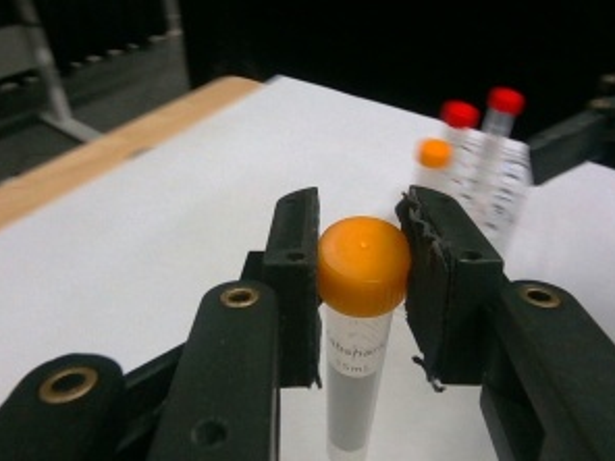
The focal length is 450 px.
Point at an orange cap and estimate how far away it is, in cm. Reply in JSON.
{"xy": [364, 258], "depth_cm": 9.2}
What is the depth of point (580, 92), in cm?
88.9
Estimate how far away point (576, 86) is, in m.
0.891
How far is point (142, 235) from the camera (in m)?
0.393
